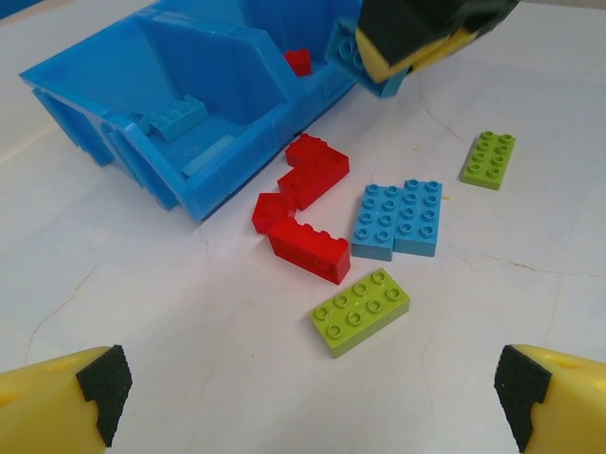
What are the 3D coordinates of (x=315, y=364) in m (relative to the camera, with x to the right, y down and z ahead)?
(0.008, 0.094, 0.253)

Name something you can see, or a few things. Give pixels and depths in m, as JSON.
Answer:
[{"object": "blue tray", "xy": [227, 85], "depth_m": 0.403}, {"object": "tabletop", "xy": [142, 284], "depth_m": 0.321}]

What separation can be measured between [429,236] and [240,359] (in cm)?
16.4

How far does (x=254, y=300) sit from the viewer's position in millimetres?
293

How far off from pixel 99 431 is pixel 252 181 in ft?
1.021

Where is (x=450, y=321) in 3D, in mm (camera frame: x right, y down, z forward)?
(101, 65, 256)

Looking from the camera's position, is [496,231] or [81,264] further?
[81,264]

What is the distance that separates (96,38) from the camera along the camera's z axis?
405 mm

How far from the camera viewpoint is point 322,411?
0.233 meters

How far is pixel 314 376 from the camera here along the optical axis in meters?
0.248

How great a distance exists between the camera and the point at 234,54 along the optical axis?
35.9 centimetres

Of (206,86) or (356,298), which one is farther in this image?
(206,86)

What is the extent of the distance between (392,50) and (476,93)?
234mm

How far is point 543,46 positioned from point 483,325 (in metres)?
0.389

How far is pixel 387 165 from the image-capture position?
1.190 ft

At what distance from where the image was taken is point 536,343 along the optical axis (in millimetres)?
237

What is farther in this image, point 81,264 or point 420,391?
point 81,264

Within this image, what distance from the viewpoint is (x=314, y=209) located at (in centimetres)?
34.2
